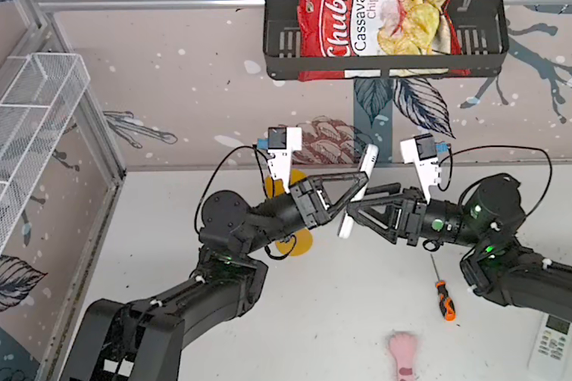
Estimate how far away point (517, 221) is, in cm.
68.2
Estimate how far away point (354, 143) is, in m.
1.25
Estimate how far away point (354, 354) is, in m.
0.95
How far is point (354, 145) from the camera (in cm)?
125.1
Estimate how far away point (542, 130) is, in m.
1.22
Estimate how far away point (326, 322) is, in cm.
97.8
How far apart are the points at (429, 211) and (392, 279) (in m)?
0.32
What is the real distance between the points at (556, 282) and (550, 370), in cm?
36.0
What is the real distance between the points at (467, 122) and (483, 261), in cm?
54.1
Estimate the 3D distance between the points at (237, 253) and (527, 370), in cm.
53.7
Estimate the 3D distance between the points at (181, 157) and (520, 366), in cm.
84.2
